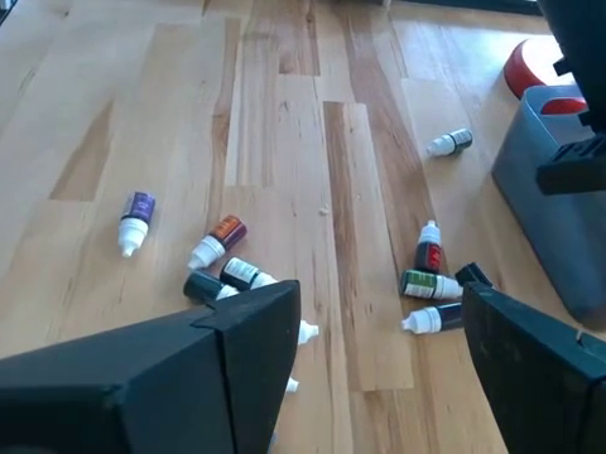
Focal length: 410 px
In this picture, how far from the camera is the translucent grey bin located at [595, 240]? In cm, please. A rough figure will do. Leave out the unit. 26
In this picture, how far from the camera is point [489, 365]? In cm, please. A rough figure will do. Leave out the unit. 9
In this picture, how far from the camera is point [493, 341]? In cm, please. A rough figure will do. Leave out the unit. 8
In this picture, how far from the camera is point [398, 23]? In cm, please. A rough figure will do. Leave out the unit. 51
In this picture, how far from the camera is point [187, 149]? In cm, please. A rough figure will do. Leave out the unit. 36
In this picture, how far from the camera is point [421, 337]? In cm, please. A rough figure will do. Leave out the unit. 28
